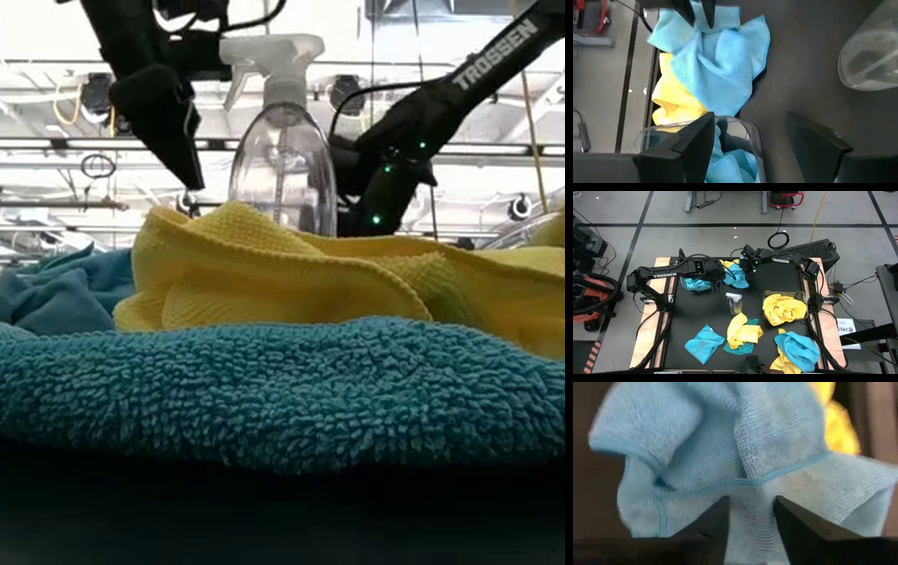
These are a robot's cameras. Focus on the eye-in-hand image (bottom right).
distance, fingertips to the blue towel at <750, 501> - 5 mm
